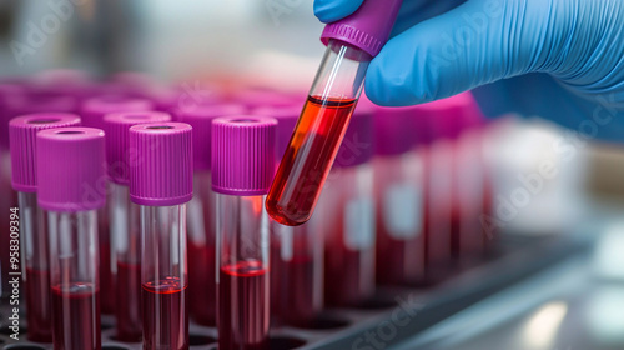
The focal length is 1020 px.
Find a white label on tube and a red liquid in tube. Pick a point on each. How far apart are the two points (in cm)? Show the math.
White label on tube: at (403, 211), depth: about 34.5 cm
Red liquid in tube: at (313, 156), depth: about 25.8 cm
Offset in the image plane: about 3.5 cm
Depth offset = 34.5 - 25.8 = 8.7 cm
Total distance = sqrt(offset in the image plane^2 + depth offset^2) = sqrt(3.5^2 + 8.7^2) = 9.4 cm
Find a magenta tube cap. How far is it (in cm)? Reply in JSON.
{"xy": [71, 169], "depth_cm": 24.5}
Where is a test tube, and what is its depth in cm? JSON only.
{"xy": [34, 220], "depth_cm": 28.4}
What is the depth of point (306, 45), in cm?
45.2
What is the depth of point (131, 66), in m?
0.423
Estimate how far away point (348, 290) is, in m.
0.321
